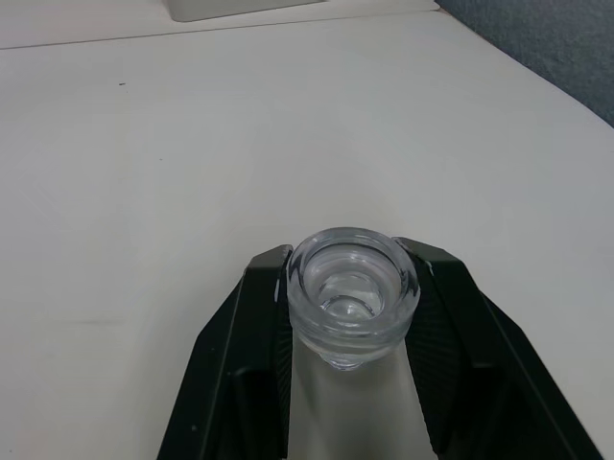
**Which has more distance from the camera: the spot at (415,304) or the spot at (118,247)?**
The spot at (118,247).

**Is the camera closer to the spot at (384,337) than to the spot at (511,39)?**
Yep.

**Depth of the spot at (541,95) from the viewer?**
8.0 inches.

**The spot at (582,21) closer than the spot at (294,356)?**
Nope.

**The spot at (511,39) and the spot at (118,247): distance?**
11.1 inches.

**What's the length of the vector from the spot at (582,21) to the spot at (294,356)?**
9.8 inches.

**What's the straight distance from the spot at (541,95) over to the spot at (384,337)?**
7.7 inches.

